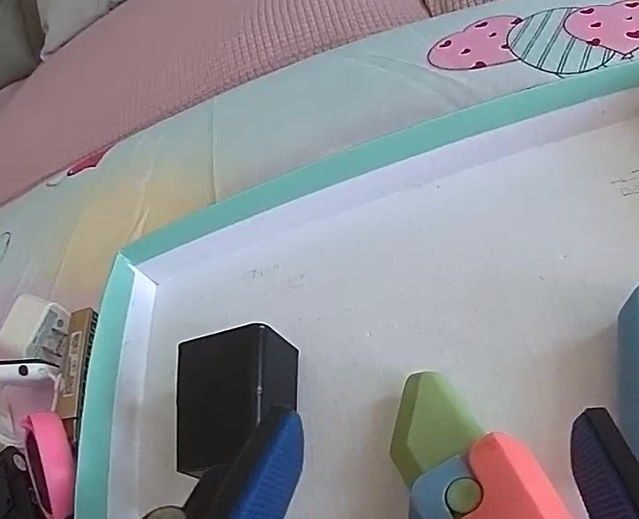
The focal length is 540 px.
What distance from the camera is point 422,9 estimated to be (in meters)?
0.431

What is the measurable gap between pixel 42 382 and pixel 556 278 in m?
0.257

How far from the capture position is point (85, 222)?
36.4cm

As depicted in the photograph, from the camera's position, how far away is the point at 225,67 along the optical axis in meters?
0.446

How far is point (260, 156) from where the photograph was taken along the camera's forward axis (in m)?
0.309

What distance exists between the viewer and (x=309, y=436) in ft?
0.624

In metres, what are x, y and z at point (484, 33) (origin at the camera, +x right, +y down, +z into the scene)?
(0.095, -0.139, 0.295)

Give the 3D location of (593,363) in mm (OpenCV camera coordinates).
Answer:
(88, 34, 156)

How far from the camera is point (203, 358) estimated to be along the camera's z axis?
0.195m

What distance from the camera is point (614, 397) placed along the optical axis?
0.146 meters

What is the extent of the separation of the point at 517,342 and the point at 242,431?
0.099 m

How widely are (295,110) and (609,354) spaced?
0.237 metres

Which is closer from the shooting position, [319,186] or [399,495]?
[399,495]

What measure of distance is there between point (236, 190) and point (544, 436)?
210mm

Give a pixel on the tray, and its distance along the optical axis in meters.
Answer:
(388, 191), 0.239 meters

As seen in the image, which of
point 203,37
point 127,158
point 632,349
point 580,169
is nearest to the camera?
point 632,349

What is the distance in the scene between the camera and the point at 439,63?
0.960 ft

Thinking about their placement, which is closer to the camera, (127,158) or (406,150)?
(406,150)
